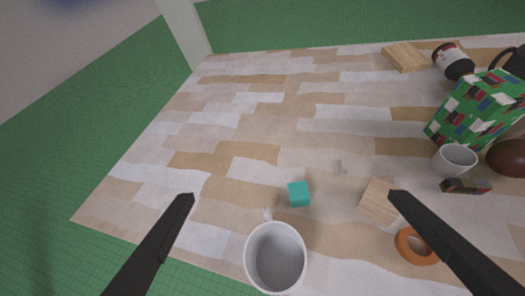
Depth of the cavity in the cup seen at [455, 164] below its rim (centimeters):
3.8
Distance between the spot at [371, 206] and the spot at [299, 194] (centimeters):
11.5
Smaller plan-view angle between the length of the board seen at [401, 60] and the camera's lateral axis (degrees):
88
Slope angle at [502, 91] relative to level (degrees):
0
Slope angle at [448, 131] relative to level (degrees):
90
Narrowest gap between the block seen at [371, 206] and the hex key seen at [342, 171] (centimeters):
4.1
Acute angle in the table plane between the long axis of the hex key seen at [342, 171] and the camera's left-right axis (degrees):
85
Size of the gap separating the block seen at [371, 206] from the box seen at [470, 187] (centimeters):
8.3
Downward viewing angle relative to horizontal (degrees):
51
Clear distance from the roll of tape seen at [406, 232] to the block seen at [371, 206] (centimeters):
1.5
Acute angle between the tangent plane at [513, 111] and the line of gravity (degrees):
0
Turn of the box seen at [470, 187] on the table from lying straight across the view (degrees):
10
